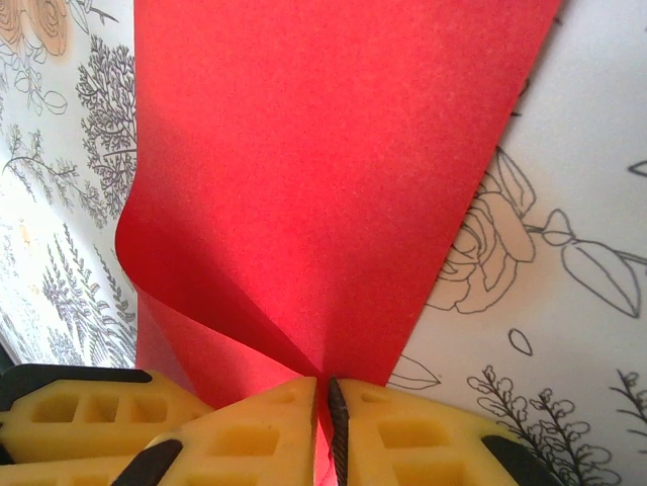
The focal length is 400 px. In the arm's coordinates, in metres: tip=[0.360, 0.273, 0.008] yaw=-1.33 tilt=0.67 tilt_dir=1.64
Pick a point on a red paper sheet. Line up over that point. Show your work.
Red paper sheet: at (317, 137)
Where the gripper would land: (331, 393)
Gap right in the picture ≈ -0.001 m
Gap up in the picture ≈ 0.058 m
Picture right, in the arm's axes = (cos(yaw), sin(yaw)) = (cos(-1.33), sin(-1.33)) = (0.238, -0.971)
Picture up, in the arm's axes = (-sin(yaw), cos(yaw)) = (0.971, 0.238)
Move = gap right · picture right + gap up · picture up = -0.001 · (0.238, -0.971) + 0.058 · (0.971, 0.238) = (0.056, 0.015) m
Target = tip + move = (0.360, 0.273) + (0.056, 0.015) = (0.416, 0.288) m
Distance to move = √(0.056² + 0.015²) = 0.058 m
Lined up already (within 0.02 m)? 0.058 ≥ 0.02, so no
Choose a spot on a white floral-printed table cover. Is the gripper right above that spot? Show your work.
White floral-printed table cover: at (529, 338)
Where the gripper would land: (331, 393)
Gap right in the picture ≈ 0.038 m
Gap up in the picture ≈ 0.030 m
Picture right, in the arm's axes = (cos(yaw), sin(yaw)) = (cos(-1.33), sin(-1.33)) = (0.238, -0.971)
Picture up, in the arm's axes = (-sin(yaw), cos(yaw)) = (0.971, 0.238)
Move = gap right · picture right + gap up · picture up = 0.038 · (0.238, -0.971) + 0.030 · (0.971, 0.238) = (0.038, -0.030) m
Target = tip + move = (0.360, 0.273) + (0.038, -0.030) = (0.398, 0.243) m
Distance to move = √(0.038² + (-0.030)²) = 0.048 m
Lined up (within 0.02 m)? 0.048 ≥ 0.02, so no
